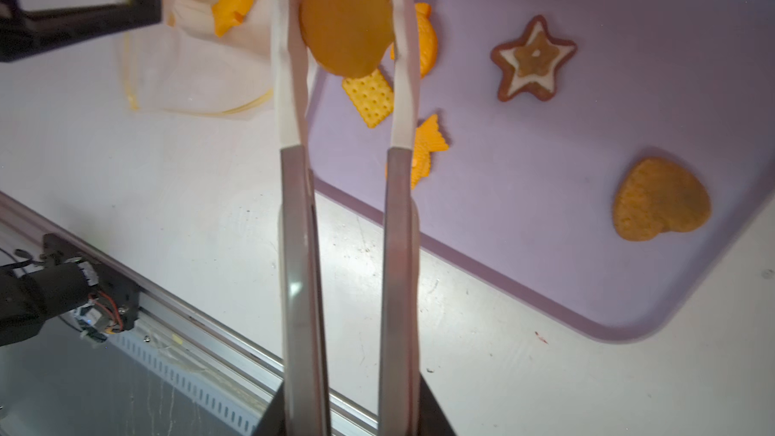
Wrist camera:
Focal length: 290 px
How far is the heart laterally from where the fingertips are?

8.0 in right

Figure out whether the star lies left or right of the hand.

right

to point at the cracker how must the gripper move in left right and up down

0.3 in right, 2.4 in up

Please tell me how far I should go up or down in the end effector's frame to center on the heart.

0.4 in up

